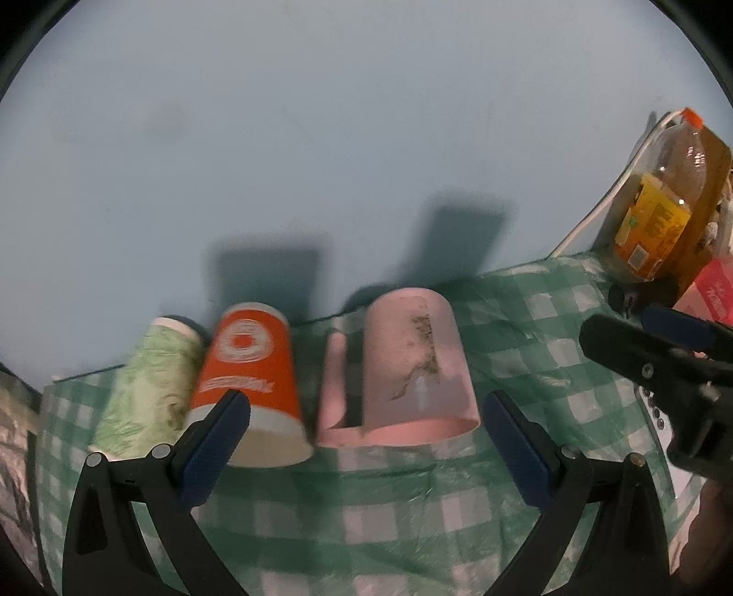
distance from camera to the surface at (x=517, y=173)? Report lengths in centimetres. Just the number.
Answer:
18.9
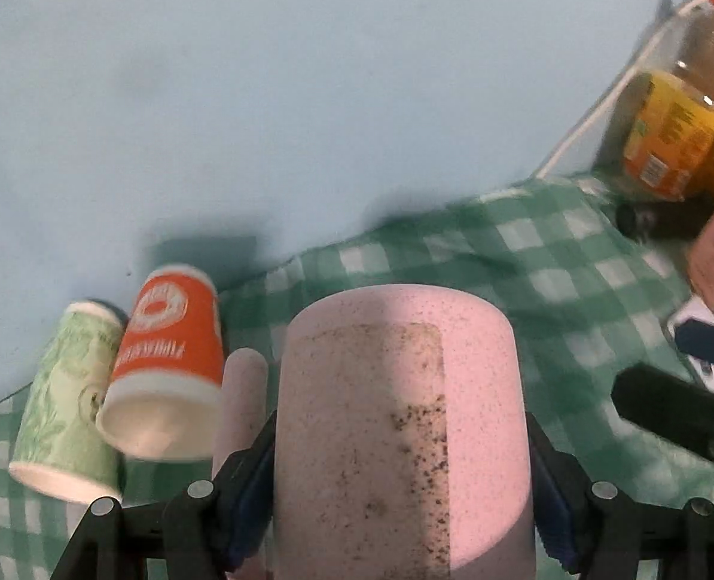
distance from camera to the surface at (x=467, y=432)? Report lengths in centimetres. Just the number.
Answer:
7.1
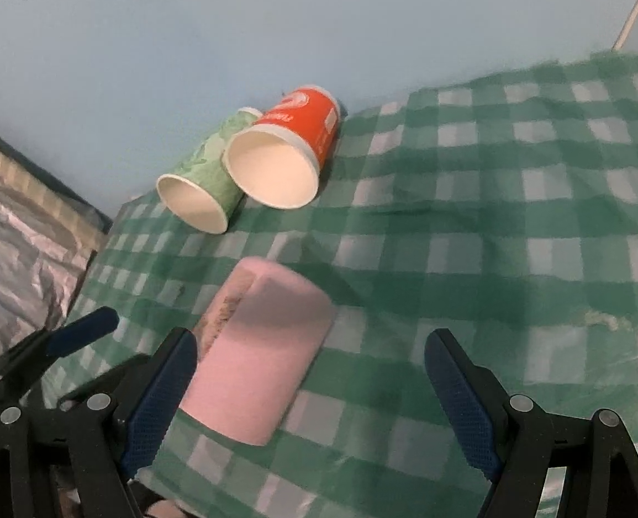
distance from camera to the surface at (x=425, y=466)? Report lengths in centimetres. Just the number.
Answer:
14.5
